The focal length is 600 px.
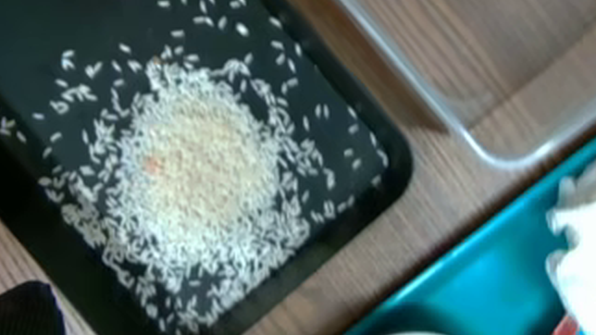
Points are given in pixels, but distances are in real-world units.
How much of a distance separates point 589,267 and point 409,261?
0.332 ft

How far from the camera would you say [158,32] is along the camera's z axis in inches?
13.86

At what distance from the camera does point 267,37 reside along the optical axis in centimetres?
34.9

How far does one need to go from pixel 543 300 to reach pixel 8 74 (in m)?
0.338

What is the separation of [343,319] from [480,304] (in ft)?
0.263

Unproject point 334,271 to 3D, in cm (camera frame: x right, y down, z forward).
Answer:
(2.2, 6.0, 35.9)

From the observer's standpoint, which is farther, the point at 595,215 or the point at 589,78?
the point at 589,78

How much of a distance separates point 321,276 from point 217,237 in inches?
2.52

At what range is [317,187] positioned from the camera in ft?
1.159

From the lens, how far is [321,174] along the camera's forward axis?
0.353 meters

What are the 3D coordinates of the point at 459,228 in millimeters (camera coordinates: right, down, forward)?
(96, 36, 354)

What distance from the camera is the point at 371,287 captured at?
1.178 ft

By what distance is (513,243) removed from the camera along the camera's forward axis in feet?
1.144

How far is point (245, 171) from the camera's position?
1.161 ft

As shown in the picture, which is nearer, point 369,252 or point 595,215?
point 595,215

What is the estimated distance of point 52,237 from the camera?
356mm

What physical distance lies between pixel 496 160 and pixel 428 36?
120mm

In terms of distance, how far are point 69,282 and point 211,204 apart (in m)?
0.086

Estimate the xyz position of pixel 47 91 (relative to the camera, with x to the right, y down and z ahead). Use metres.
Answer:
(-0.145, -0.045, 0.358)

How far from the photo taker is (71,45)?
0.356 meters

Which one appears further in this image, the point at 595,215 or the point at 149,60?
the point at 149,60
